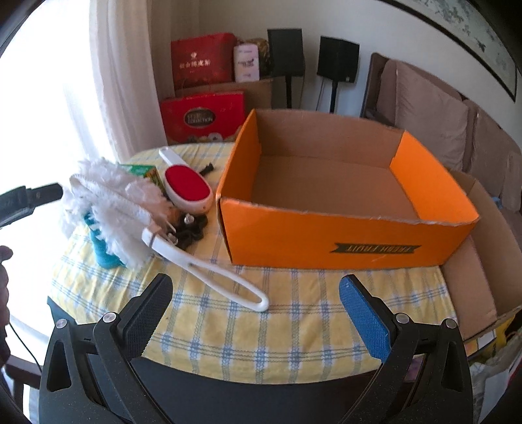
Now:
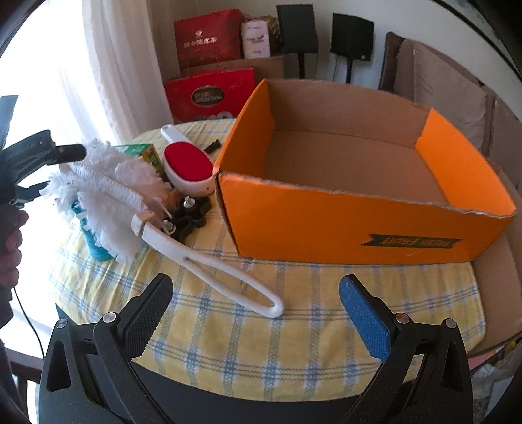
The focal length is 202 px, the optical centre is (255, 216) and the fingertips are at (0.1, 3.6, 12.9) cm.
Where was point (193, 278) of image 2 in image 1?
[194, 281]
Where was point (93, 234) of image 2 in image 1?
[106, 244]
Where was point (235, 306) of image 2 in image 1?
[229, 303]
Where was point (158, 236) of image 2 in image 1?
[167, 246]
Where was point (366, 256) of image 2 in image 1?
[338, 262]
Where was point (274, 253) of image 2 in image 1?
[261, 260]
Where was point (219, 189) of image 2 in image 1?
[220, 212]
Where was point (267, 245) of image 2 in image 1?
[255, 254]
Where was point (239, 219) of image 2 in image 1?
[234, 234]
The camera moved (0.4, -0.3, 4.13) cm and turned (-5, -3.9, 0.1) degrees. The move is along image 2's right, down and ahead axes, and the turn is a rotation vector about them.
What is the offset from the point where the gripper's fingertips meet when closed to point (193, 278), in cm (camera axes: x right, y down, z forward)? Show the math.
Match in image 1: (194, 281)
Lens distortion: small
Without the rotation = (194, 281) rotated by (5, 3.9, -0.1) degrees = (210, 261)
Shift in x = 210 - 193 = 17 px
Pixels from centre = 210 - 255 = -45 px
Depth = (focal length · move right - pixels from centre · move ahead) / shift = (202 · 0.4 - (-45) · 4.13) / 17 = (80.8 - (-185.85)) / 17 = 266.65 / 17 = 15.7 cm
Right of the camera ≈ -5.2 cm
Down from the camera ≈ 5.1 cm
Offset = (right, down, depth) - fingertips = (-5.2, 5.1, 15.7) - (0.1, 3.6, 12.9) = (-5.3, 1.5, 2.8) cm
Would the fingertips close on that exact spot? no
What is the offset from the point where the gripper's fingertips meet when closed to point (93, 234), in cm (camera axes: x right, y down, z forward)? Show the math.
Match in image 1: (106, 244)
Lens distortion: too large to triangulate
Depth by eye ≈ 16.4 cm
Right of the camera ≈ -17.4 cm
Down from the camera ≈ 2.0 cm
Offset = (right, down, depth) - fingertips = (-17.4, 2.0, 16.4) - (0.1, 3.6, 12.9) = (-17.5, -1.6, 3.5) cm
Would the fingertips close on that exact spot? no
